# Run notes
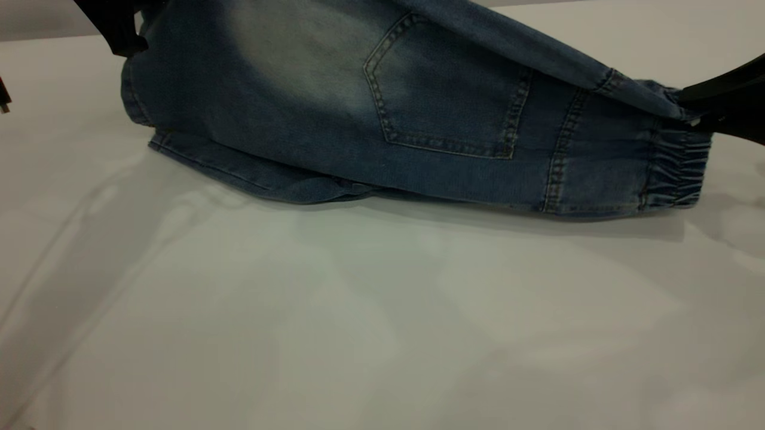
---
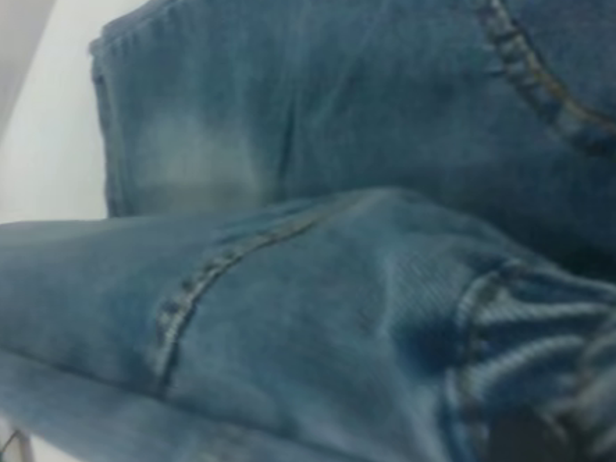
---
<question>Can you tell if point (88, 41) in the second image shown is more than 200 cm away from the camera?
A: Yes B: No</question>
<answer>B</answer>
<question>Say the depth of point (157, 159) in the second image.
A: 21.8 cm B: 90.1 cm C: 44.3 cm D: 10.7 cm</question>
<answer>C</answer>
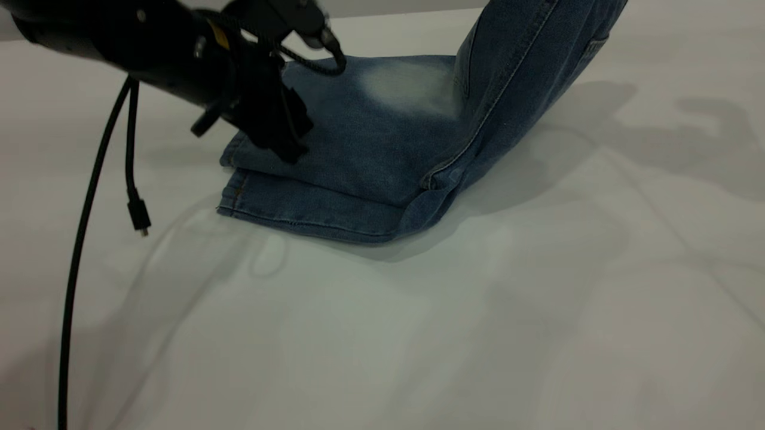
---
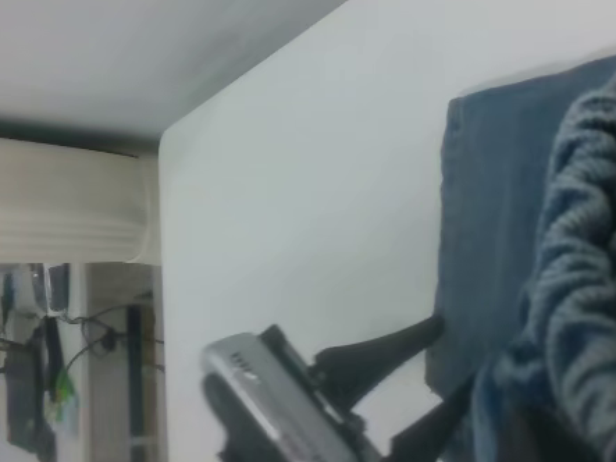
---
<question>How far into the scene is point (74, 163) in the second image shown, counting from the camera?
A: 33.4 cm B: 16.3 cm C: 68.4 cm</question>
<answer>C</answer>
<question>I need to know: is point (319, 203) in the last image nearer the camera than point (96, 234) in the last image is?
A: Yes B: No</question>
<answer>A</answer>
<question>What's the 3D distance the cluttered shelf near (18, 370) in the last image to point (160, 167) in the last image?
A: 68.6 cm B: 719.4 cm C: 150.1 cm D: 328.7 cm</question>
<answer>C</answer>
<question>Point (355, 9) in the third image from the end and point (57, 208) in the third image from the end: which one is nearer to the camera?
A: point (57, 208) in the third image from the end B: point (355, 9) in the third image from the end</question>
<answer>B</answer>
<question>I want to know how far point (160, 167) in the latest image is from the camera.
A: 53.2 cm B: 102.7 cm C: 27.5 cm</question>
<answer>B</answer>
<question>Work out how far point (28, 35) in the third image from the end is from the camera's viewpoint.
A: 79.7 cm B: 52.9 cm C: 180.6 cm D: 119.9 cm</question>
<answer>A</answer>
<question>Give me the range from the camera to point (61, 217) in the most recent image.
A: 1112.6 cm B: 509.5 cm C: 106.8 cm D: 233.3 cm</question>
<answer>C</answer>
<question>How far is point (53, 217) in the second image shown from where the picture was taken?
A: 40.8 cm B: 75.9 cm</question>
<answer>B</answer>
